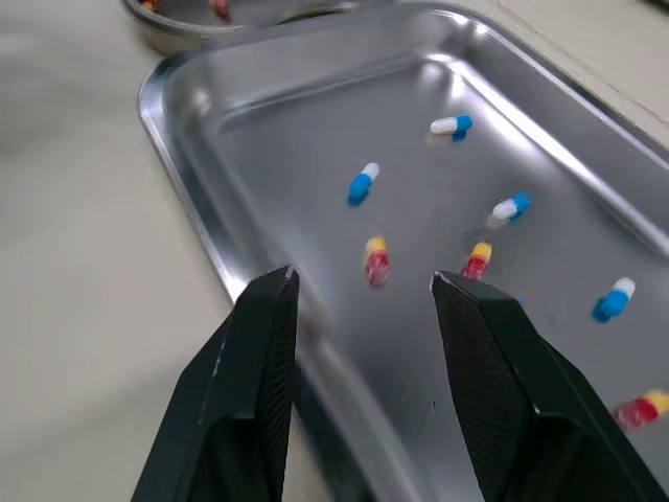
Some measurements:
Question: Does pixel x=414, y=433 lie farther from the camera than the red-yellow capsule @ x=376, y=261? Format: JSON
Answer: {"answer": false}

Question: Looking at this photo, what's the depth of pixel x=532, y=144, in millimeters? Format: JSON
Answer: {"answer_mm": 221}

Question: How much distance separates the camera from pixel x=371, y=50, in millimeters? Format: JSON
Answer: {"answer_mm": 235}

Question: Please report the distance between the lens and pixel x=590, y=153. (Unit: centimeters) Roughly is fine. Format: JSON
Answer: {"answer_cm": 21}

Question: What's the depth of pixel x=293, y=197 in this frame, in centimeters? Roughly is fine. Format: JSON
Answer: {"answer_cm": 18}

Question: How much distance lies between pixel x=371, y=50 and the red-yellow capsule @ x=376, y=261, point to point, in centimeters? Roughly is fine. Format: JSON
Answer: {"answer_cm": 14}

